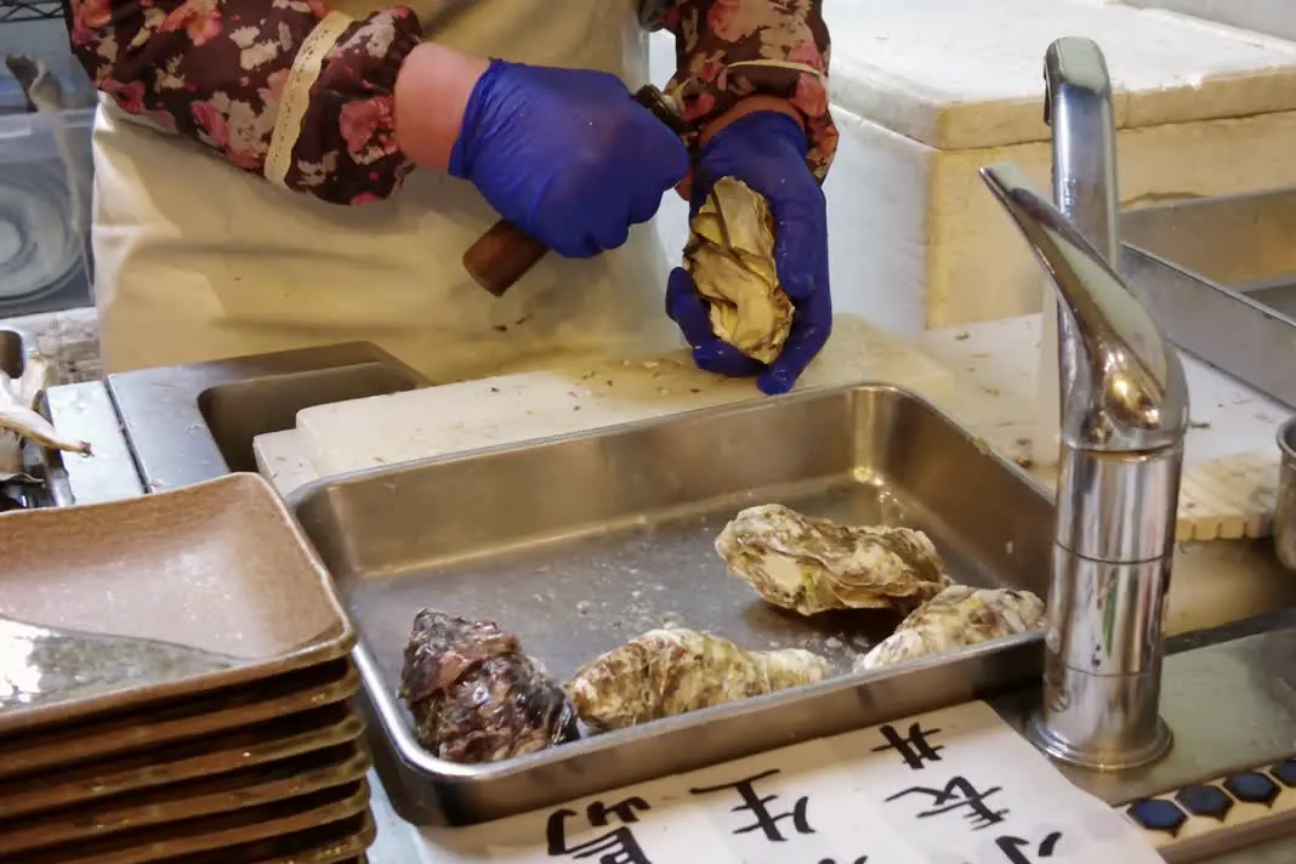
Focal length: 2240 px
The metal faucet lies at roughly 35.7 inches from the camera.
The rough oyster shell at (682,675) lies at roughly 39.9 inches from the camera.
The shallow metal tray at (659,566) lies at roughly 46.6 inches from the camera.
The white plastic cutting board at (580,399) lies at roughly 52.0 inches from the camera.
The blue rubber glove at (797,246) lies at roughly 53.5 inches from the camera.
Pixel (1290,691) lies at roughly 40.5 inches from the camera.
